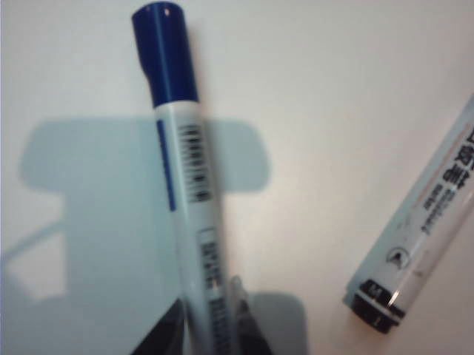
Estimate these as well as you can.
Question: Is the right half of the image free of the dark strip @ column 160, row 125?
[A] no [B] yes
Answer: B

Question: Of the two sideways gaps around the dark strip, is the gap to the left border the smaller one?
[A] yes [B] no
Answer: A

